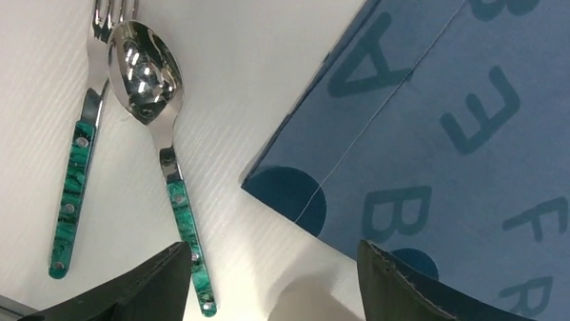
Question: Which direction in the picture, right or left, would the green marbled handle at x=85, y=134 travel if it were pushed directly away from the gripper?
(1) right
(2) left
Answer: 2

Question: If the gripper needs to retreat from the green marbled handle, does it go left or right from the camera's viewpoint?
(1) right
(2) left
Answer: 1

